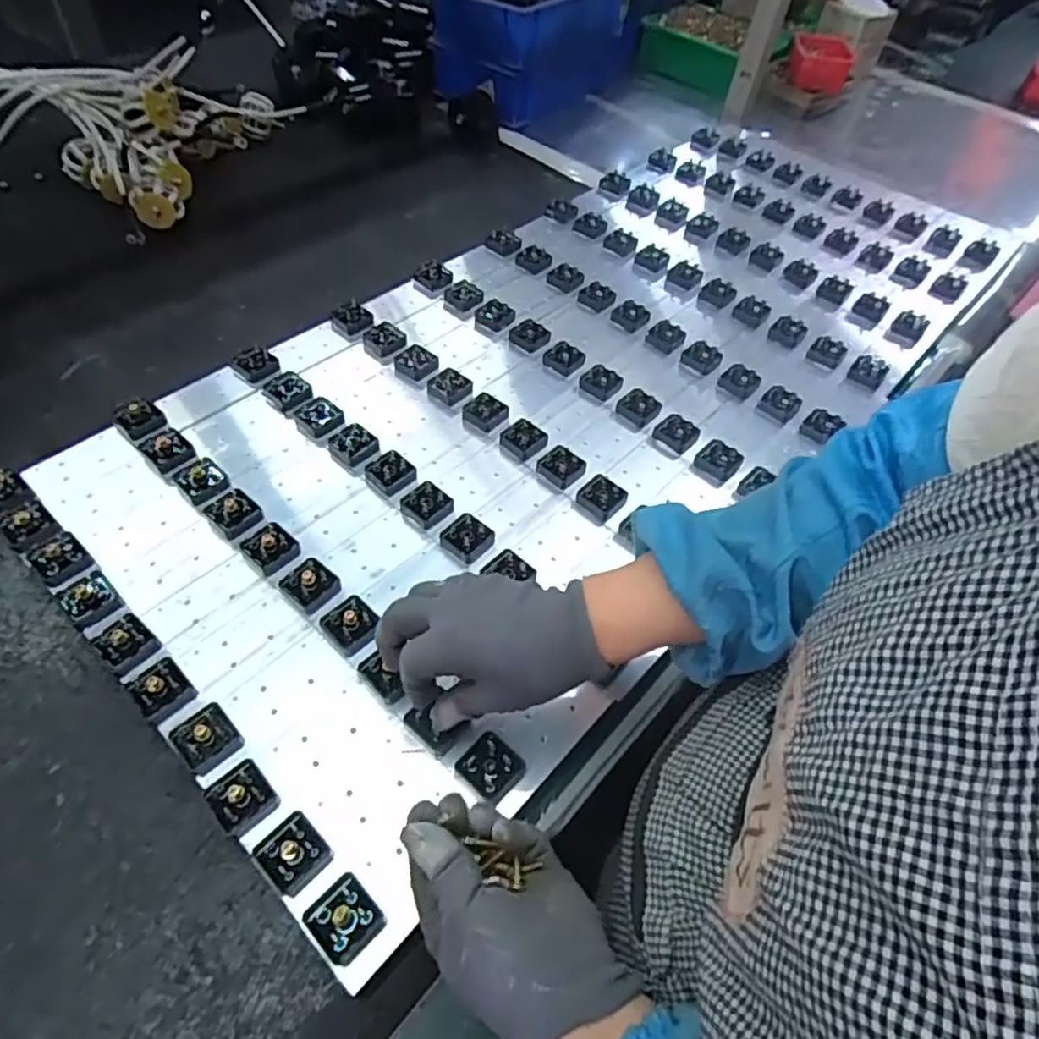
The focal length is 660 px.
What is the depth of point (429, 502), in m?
0.57
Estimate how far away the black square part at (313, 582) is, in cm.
51.7
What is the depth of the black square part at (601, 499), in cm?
59.7
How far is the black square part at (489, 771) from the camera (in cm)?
43.6
